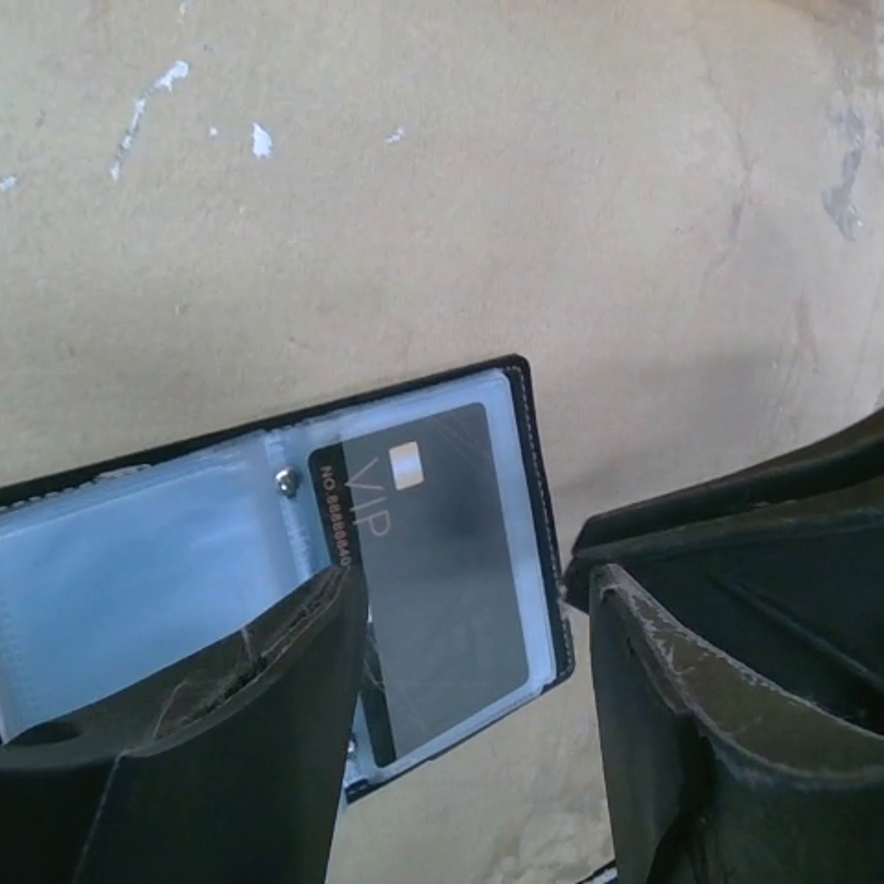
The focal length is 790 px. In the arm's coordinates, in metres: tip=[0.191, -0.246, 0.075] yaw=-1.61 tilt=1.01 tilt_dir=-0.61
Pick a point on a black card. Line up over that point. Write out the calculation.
Black card: pixel (404, 479)
Where the gripper would land: (336, 548)
Error right in the picture ≈ 0.019 m
Error up in the picture ≈ 0.015 m
Picture right, in the arm's axes = (cos(yaw), sin(yaw)) = (cos(-1.61), sin(-1.61)) = (-0.039, -0.999)
Picture up, in the arm's axes = (-sin(yaw), cos(yaw)) = (0.999, -0.039)
Move = error right · picture right + error up · picture up = 0.019 · (-0.039, -0.999) + 0.015 · (0.999, -0.039) = (0.014, -0.020) m
Goal = tip + move = (0.191, -0.246) + (0.014, -0.020) = (0.205, -0.266) m
Distance to move = √(0.014² + (-0.020)²) = 0.024 m
Lined up already (within 0.02 m)? 0.024 ≥ 0.02, so no
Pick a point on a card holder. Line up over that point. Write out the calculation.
Card holder: pixel (58, 581)
Where the gripper would land: (336, 548)
Error right in the picture ≈ -0.060 m
Error up in the picture ≈ 0.001 m
Picture right, in the arm's axes = (cos(yaw), sin(yaw)) = (cos(-1.61), sin(-1.61)) = (-0.039, -0.999)
Picture up, in the arm's axes = (-sin(yaw), cos(yaw)) = (0.999, -0.039)
Move = error right · picture right + error up · picture up = -0.060 · (-0.039, -0.999) + 0.001 · (0.999, -0.039) = (0.003, 0.060) m
Goal = tip + move = (0.191, -0.246) + (0.003, 0.060) = (0.194, -0.186) m
Distance to move = √(0.003² + 0.060²) = 0.060 m
Lined up already (within 0.02 m)? 0.060 ≥ 0.02, so no
